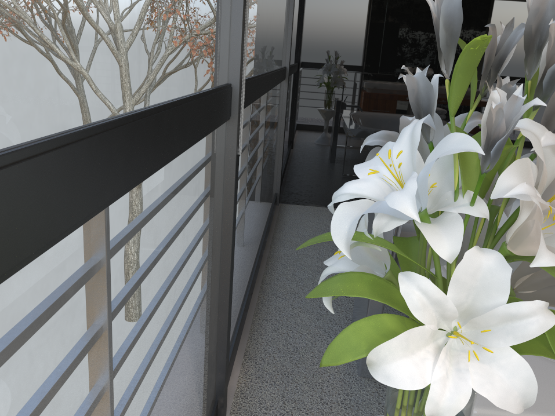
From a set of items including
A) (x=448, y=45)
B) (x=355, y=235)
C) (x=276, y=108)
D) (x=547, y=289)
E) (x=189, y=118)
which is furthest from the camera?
(x=276, y=108)

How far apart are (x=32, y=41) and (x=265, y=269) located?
37.7 feet

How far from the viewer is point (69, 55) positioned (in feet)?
40.8

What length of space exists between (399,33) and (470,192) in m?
3.40

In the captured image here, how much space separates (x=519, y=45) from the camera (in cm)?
374

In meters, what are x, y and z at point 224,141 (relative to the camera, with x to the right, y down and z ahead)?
(-0.23, -0.29, 2.24)

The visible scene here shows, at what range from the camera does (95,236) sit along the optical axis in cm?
321

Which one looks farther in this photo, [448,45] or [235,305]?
[235,305]

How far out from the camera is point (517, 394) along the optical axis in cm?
61

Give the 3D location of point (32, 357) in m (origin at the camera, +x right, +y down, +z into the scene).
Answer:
(-0.84, 0.51, 1.74)

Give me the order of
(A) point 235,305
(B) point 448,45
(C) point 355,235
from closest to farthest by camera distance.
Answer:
(B) point 448,45 → (C) point 355,235 → (A) point 235,305

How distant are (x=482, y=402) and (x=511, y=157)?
597mm

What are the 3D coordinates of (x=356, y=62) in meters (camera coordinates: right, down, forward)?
(0.59, -1.09, 3.85)

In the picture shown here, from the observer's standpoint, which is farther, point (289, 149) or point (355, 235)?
point (289, 149)

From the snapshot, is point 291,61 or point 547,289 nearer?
point 547,289

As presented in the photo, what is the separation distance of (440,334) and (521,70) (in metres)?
3.67

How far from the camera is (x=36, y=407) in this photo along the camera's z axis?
3098 millimetres

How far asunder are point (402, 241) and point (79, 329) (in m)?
1.25

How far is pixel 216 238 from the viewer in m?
2.16

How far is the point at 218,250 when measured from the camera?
212 cm

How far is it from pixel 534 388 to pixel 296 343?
1623mm

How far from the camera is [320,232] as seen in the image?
3.59 meters

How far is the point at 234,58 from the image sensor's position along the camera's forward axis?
133 cm
